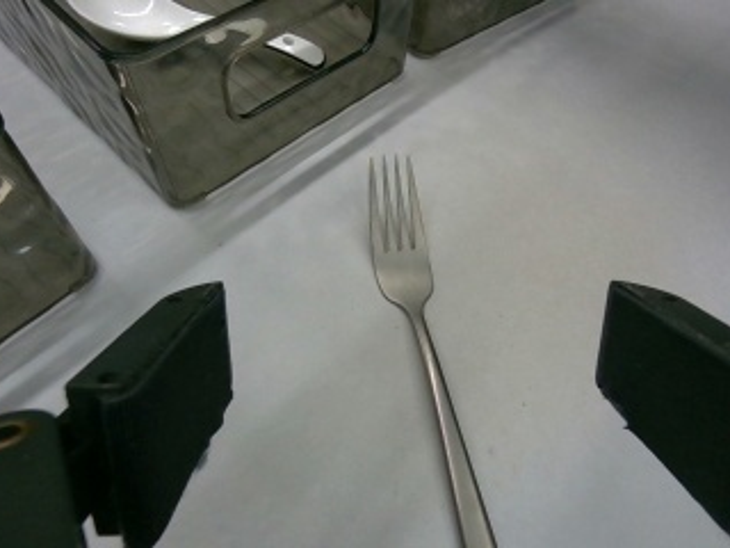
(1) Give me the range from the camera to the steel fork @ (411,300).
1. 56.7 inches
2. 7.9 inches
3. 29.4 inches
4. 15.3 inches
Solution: 2.
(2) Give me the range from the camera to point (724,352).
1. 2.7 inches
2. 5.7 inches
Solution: 1.
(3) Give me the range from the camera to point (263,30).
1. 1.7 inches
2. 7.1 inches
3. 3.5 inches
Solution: 2.
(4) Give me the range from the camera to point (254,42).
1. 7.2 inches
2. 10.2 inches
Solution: 1.
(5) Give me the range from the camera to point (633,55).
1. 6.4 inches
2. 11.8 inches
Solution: 2.
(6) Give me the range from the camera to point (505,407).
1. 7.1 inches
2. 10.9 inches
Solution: 1.
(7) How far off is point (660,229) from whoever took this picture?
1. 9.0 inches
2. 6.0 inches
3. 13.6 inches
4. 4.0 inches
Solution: 1.
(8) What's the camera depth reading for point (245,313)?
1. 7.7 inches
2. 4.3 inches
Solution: 1.
